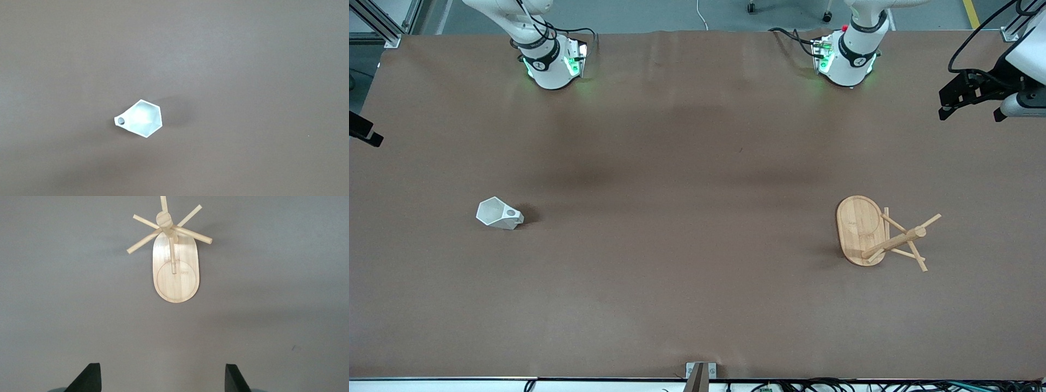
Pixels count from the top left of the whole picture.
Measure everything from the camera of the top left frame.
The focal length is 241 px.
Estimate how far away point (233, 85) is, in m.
0.62
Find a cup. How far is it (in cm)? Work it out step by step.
Location: (141, 119)
Endpoints: (127, 130), (159, 107)
Span in the image = √((159 - 127)² + (130 - 107)²) = 39 px
Actual span ≈ 10.1 cm
Distance from the camera = focal length × actual span / span in the image = 241 × 10.1 / 39 = 62.4 cm
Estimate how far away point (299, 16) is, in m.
0.59
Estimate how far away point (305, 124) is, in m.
0.62
